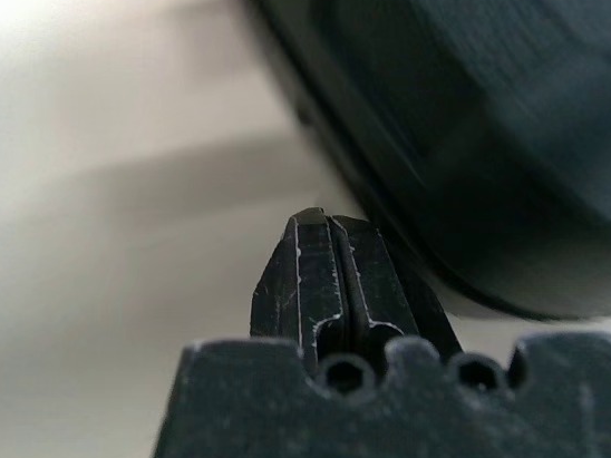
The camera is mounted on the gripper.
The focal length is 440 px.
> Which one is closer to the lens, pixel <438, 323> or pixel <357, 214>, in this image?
pixel <438, 323>
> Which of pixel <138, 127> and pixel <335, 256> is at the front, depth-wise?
pixel <335, 256>
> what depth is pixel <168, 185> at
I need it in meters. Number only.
0.102
